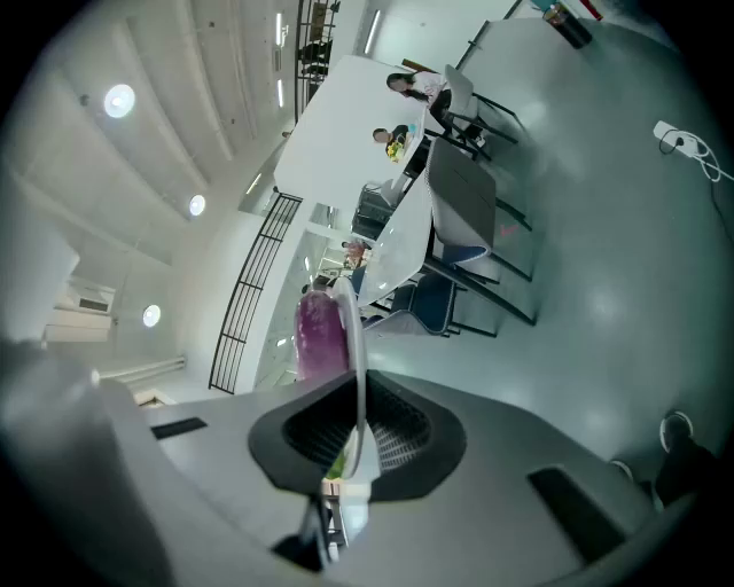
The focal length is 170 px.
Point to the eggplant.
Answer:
[321,334]

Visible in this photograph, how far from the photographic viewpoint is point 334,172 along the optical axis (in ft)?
11.826

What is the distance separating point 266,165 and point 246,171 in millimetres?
833

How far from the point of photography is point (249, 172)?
458.5 centimetres

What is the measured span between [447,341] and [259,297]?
4.478 metres

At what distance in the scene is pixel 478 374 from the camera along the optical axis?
902 millimetres

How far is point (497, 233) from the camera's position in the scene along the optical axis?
1.039m

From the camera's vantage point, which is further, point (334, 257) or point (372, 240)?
point (334, 257)

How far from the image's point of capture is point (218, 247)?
13.312 ft

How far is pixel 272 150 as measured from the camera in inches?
191.72

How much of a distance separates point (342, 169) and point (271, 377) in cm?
676.3

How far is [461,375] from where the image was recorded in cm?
103.0

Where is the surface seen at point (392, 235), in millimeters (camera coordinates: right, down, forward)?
(167, -331, 1049)

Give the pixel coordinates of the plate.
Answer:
[353, 367]

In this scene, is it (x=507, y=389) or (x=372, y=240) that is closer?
(x=507, y=389)

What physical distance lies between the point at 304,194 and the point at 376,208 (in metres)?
2.520

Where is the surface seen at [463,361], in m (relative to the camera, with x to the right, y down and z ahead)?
(0.680, 0.509, 1.062)

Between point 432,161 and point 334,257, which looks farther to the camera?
point 334,257

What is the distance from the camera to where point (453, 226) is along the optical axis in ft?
1.788
